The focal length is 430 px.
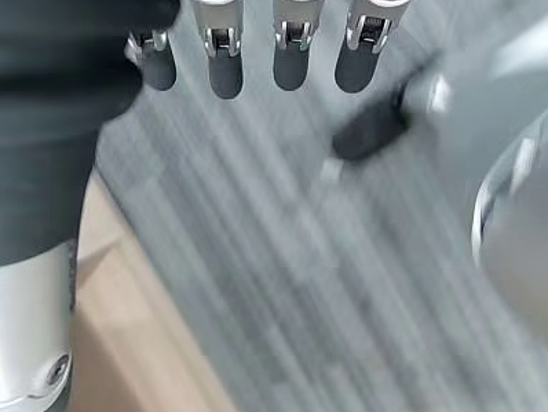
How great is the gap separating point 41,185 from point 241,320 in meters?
0.69

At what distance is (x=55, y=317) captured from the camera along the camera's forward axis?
73 mm

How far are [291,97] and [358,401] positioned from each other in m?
0.49

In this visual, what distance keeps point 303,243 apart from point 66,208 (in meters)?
0.62

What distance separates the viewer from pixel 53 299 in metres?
0.07

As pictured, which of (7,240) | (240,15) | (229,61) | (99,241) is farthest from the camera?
(99,241)

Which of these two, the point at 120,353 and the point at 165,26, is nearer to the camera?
the point at 165,26

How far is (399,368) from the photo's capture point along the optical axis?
71.8 centimetres

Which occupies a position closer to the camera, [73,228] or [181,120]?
[73,228]

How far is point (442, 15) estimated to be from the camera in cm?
57.1

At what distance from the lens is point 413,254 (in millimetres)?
665

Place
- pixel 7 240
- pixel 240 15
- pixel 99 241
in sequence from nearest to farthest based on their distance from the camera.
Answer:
pixel 7 240 < pixel 240 15 < pixel 99 241

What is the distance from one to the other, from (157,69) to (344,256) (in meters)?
0.56

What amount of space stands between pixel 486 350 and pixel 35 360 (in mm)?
730

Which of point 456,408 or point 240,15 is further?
point 456,408

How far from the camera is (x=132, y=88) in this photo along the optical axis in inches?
2.54

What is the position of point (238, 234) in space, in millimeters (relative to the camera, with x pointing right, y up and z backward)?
(-56, -45, -685)

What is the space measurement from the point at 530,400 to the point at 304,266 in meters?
0.37

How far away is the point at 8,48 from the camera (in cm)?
4.5

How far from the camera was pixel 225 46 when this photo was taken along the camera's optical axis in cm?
16.3

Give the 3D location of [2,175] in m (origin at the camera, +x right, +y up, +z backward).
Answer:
(-0.036, 0.004, -0.053)

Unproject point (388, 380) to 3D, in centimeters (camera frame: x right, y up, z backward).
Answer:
(17.1, -26.6, -72.6)

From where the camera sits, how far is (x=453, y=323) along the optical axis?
2.256 ft
